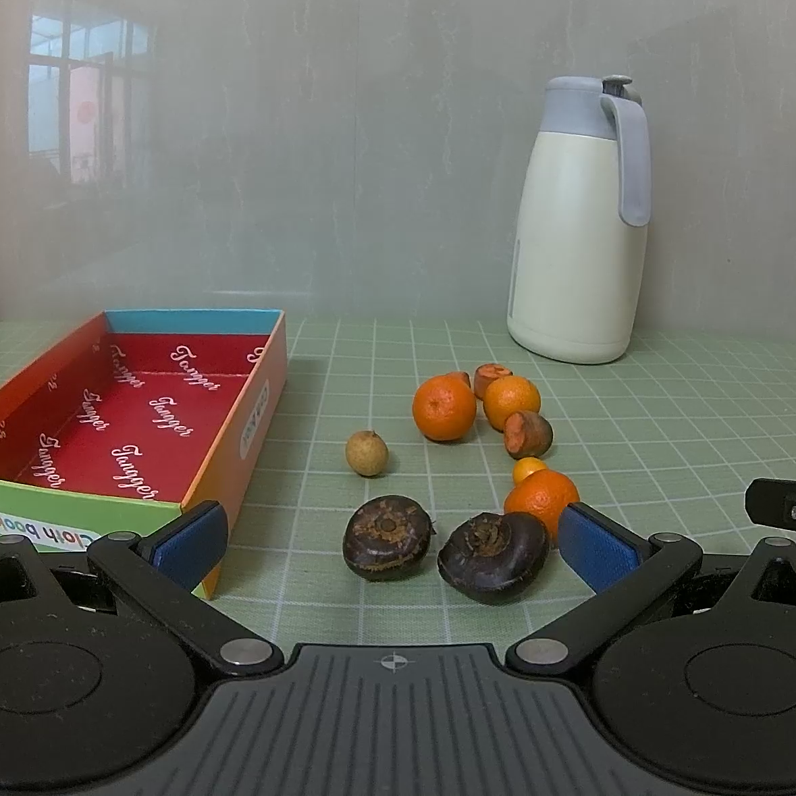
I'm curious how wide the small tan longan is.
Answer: about 1.0 inches
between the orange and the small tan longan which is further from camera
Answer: the small tan longan
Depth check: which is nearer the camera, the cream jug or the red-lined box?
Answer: the red-lined box
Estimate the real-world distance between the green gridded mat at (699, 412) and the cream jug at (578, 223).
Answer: about 7.6 inches
